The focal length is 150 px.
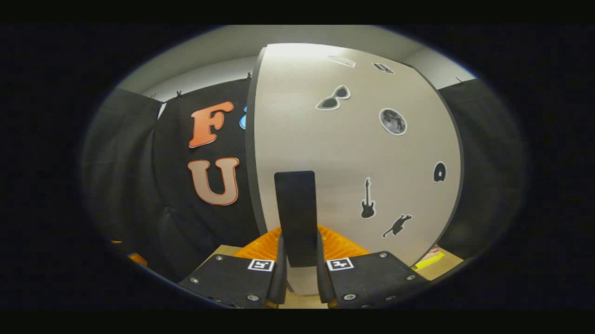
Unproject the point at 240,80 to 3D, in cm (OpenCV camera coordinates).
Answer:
(-37.8, -67.3, 74.3)

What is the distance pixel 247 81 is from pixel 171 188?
895 mm

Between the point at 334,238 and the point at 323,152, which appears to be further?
the point at 323,152

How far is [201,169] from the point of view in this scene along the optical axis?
2.262 ft

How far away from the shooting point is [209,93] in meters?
0.70

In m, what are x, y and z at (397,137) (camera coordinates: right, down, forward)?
(0.118, -0.045, 0.145)

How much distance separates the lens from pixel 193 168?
26.84 inches

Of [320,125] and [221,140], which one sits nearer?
[320,125]

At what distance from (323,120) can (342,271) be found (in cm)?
14.9

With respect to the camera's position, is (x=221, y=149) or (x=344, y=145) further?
(x=221, y=149)

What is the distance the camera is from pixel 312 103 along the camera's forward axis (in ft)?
0.47

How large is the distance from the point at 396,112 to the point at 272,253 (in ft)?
0.70

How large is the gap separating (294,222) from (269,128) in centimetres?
10.6

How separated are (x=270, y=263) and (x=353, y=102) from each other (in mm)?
186

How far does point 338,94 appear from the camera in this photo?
144 millimetres

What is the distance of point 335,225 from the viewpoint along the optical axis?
0.15 meters

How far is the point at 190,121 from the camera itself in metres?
0.68

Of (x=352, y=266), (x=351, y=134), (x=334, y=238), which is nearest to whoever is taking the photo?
(x=352, y=266)

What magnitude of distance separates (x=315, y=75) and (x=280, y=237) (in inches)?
7.97

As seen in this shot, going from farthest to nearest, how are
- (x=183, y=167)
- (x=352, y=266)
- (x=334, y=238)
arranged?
(x=183, y=167), (x=334, y=238), (x=352, y=266)

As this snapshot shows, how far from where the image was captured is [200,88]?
0.72m

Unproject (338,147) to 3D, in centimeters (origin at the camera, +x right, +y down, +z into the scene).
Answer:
(4.1, -2.7, 14.7)

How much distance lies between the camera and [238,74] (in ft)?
2.60
